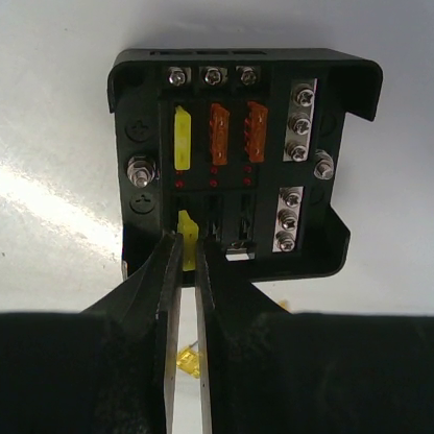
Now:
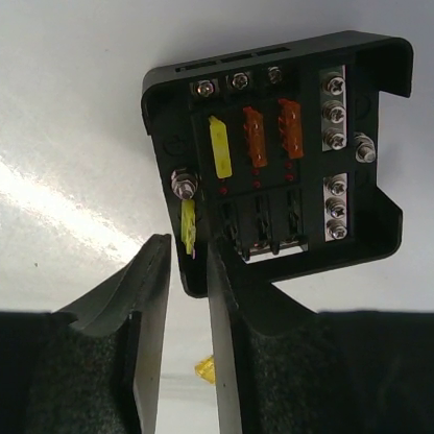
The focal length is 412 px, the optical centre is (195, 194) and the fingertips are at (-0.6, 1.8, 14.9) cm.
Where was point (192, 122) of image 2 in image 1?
[158, 109]
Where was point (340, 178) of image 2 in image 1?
[296, 191]
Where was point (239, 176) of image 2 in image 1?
[197, 172]
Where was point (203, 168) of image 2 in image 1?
[163, 158]
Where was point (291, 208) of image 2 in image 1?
[244, 213]
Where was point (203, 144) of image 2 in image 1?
[166, 133]
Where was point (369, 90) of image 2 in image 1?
[337, 109]
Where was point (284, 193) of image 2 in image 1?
[239, 196]
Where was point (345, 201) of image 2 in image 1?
[298, 215]
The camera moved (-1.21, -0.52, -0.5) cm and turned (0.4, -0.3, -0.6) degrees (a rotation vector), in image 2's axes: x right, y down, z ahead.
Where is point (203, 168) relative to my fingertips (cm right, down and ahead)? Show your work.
In image 1: (163, 158)
Lens distortion: small
Without the rotation = (163, 158) rotated by (-0.4, 0.3, 0.6) degrees = (166, 161)
Shift in x = 166 - 203 = -37 px
Pixels from centre = 166 - 195 = -29 px
Depth = (focal length * move right - pixels from centre * move ahead) / shift = (412 * (-1.21) - (-29) * (-0.5)) / (-37) = (-498.52 - 14.5) / (-37) = -513.02 / (-37) = 13.9 cm
Right of the camera = (x - centre x) * depth / focal length = (203 - 195) * 13.9 / 412 = 0.3 cm
Down from the camera = (y - centre y) * depth / focal length = (168 - 194) * 13.9 / 412 = -0.9 cm
Offset = (right, down, depth) - fingertips = (0.3, -0.9, 13.9) - (-0.6, 1.8, 14.9) = (0.9, -2.7, -1.0) cm
Is that point where the fingertips would close? no
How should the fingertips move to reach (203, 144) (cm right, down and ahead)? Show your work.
In image 1: (166, 133)
Lens distortion: small
Without the rotation = (166, 133) rotated by (-0.4, 0.3, 0.6) degrees = (169, 136)
Shift in x = 169 - 203 = -34 px
Pixels from centre = 169 - 195 = -26 px
Depth = (focal length * move right - pixels from centre * move ahead) / shift = (412 * (-1.21) - (-26) * (-0.5)) / (-34) = (-498.52 - 13) / (-34) = -511.52 / (-34) = 15.0 cm
Right of the camera = (x - centre x) * depth / focal length = (203 - 195) * 15.0 / 412 = 0.3 cm
Down from the camera = (y - centre y) * depth / focal length = (144 - 194) * 15.0 / 412 = -1.8 cm
Offset = (right, down, depth) - fingertips = (0.3, -1.8, 15.0) - (-0.6, 1.8, 14.9) = (0.9, -3.6, 0.1) cm
Is that point where the fingertips would close? no
